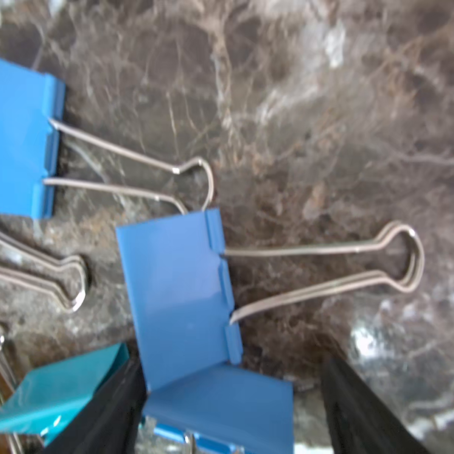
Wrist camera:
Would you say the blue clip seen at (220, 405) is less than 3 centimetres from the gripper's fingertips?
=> Yes
